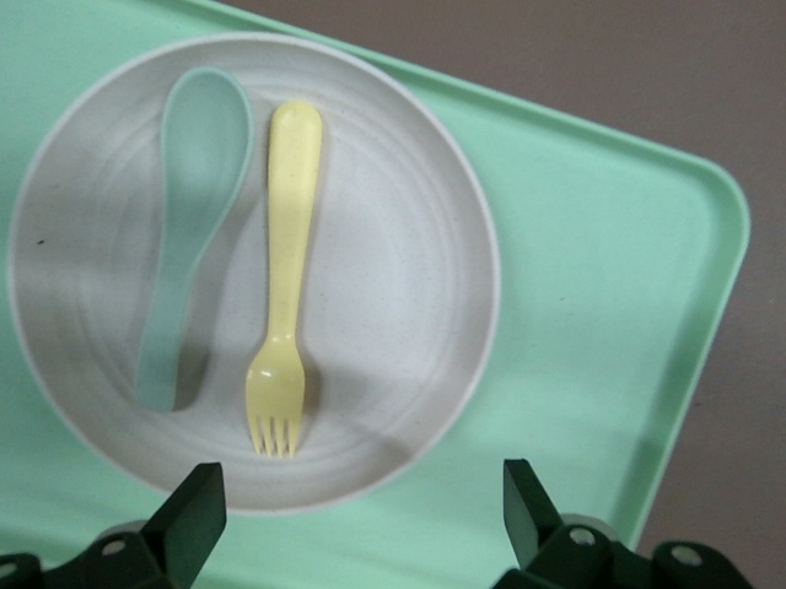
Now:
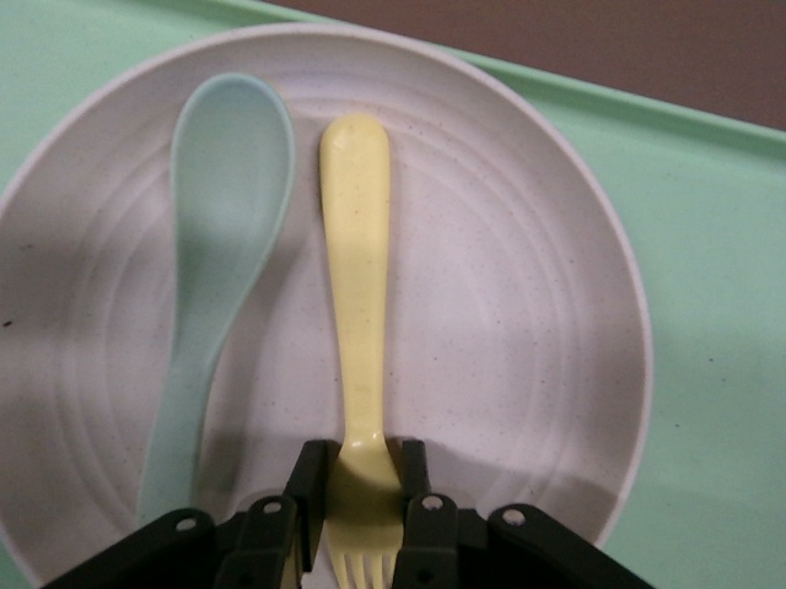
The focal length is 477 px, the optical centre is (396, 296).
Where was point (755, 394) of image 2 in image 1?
[590, 326]
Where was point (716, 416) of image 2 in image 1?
[561, 340]
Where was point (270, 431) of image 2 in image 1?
[232, 331]
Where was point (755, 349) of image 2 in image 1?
[593, 292]
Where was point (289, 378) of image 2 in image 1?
[246, 294]
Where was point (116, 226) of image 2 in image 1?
[119, 174]
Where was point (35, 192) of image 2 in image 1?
[61, 146]
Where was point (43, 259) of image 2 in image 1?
[66, 196]
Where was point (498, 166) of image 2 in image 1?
[406, 145]
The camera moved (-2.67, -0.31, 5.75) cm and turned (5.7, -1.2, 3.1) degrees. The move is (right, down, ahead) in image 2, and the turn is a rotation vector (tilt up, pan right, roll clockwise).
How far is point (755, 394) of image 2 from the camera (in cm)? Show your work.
In image 1: (590, 326)
Lens distortion: small
Corrected for the turn = (590, 326) rotated by (-5.7, 1.2, -3.1) degrees = (606, 363)
Shift in x = 606 - 755 = -149 px
Pixels from centre = 606 - 396 = 210 px
Depth = (focal length * move right - pixels from centre * move ahead) / shift = (477 * (-2.67) - 210 * 5.75) / (-149) = (-1273.59 - 1207.5) / (-149) = -2481.09 / (-149) = 16.7 cm
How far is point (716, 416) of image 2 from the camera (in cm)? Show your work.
In image 1: (561, 340)
Lens distortion: small
Corrected for the turn = (561, 340) rotated by (-5.7, 1.2, -3.1) degrees = (578, 379)
Shift in x = 578 - 716 = -138 px
Pixels from centre = 578 - 396 = 182 px
Depth = (focal length * move right - pixels from centre * move ahead) / shift = (477 * (-2.67) - 182 * 5.75) / (-138) = (-1273.59 - 1046.5) / (-138) = -2320.09 / (-138) = 16.8 cm
